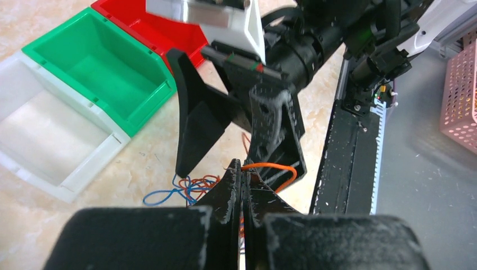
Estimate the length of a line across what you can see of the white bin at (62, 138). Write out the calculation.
Actual size ~ 12.4 cm
Opposite edges: (13, 173), (73, 89)
Size in pixels = sqrt((73 - 13)**2 + (173 - 89)**2) = 103 px
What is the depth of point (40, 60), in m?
0.332
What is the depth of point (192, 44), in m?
0.479
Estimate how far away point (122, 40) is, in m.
0.390
